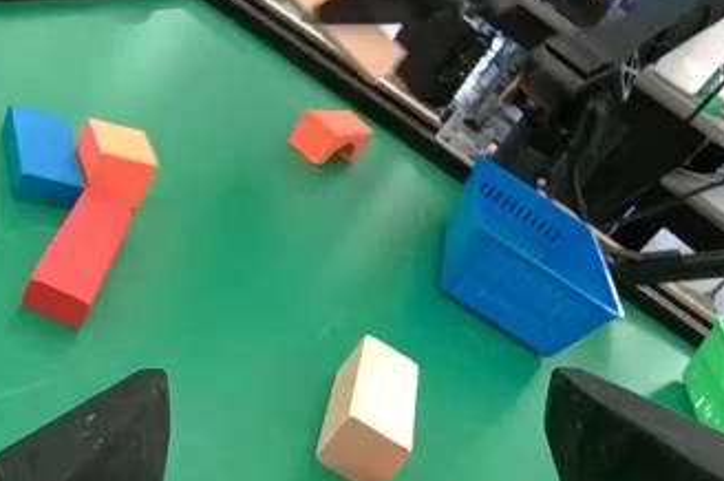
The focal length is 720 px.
A string stretched from the salmon-pink block seen at <334, 133> to the blue bar block seen at <45, 168> would measure 0.253 metres.
From the image, the width of the blue bar block seen at <45, 168> is estimated at 0.031 metres.
From the viewpoint of this photo, the salmon-pink block seen at <334, 133> is 0.529 metres away.
